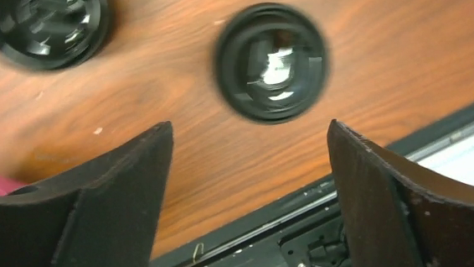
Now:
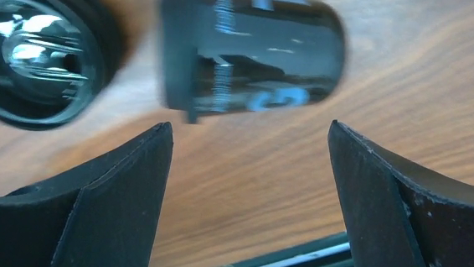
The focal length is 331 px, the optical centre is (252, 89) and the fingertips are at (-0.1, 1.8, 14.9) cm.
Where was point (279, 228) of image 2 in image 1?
[246, 189]
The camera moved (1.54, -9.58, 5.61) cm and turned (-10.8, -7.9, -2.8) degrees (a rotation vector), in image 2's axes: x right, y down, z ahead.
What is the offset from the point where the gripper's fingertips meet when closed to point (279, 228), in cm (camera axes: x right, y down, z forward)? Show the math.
Match in image 1: (246, 189)
Lens distortion: small
Without the rotation = (246, 189) rotated by (10.8, 7.9, 2.8) degrees = (288, 125)
Parallax in y = 125 - 228 = -103 px
Pixels from centre = 125 - 89 = 36 px
Depth = (focal length * move down - pixels from centre * move ahead) / parallax = (331 * (-9.58) - 36 * 5.61) / (-103) = (-3170.98 - 201.96) / (-103) = -3372.94 / (-103) = 32.7 cm
Right of the camera ≈ 2.6 cm
Down from the camera ≈ 13.9 cm
Offset = (right, down, depth) - fingertips = (2.6, 13.9, 32.7) - (-0.1, 1.8, 14.9) = (2.7, 12.1, 17.8) cm
Between the fingers? no
